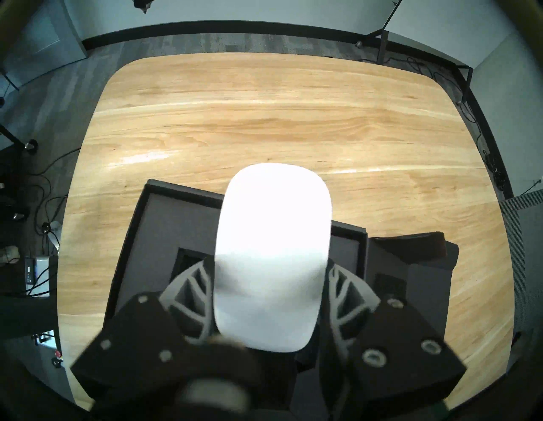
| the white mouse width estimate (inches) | 2 |
